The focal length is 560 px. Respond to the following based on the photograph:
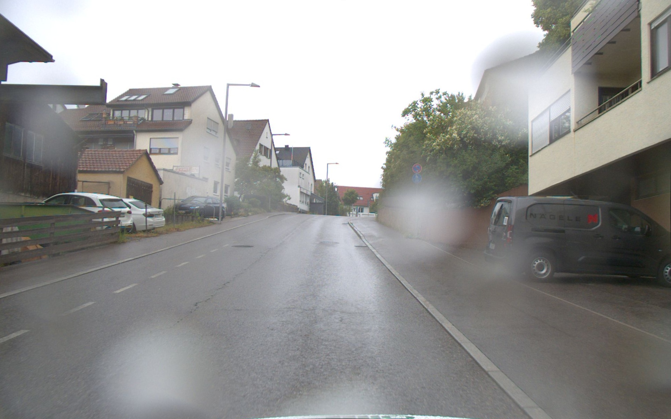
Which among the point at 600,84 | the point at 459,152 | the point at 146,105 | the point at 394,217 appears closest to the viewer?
the point at 600,84

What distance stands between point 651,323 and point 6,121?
73.9 feet

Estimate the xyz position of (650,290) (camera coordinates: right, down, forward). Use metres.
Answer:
(6.00, 1.56, 10.94)

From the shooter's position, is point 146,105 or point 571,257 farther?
point 146,105

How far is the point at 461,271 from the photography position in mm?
13093

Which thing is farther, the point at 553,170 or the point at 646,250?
the point at 553,170

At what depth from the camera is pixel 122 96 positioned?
5232cm

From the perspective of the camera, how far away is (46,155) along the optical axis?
2413 cm

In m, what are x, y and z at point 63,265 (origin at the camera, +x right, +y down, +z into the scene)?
(-6.03, 1.24, 12.27)

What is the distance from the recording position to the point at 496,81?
40563mm

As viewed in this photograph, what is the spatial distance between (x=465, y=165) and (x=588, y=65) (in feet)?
27.3

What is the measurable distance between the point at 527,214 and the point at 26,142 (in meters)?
19.9

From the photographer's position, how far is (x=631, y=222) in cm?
1399

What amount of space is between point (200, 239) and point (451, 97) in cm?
1590

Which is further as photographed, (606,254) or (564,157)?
(564,157)

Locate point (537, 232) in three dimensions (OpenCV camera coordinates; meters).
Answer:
(4.32, 0.56, 12.38)

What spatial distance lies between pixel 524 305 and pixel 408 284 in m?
2.89

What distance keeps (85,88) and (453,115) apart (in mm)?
16266

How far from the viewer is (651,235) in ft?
40.9

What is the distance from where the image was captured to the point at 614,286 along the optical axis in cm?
1166

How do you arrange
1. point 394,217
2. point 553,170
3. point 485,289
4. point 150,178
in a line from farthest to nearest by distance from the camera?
point 394,217, point 150,178, point 553,170, point 485,289

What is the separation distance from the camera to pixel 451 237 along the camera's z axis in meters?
25.0

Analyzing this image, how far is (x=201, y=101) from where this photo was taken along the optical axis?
168 feet
